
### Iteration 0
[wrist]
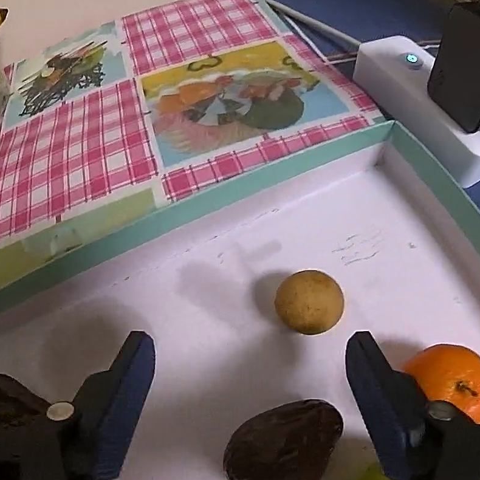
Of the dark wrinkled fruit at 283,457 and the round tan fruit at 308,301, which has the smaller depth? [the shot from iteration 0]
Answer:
the dark wrinkled fruit

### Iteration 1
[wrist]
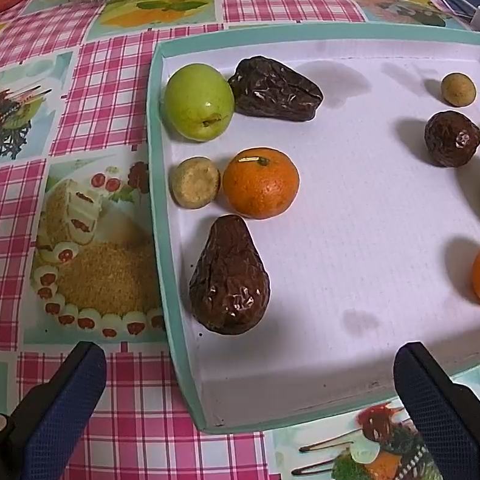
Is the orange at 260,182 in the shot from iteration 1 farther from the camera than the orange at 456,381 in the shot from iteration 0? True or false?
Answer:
true
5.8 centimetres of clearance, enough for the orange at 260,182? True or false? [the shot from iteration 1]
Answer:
true
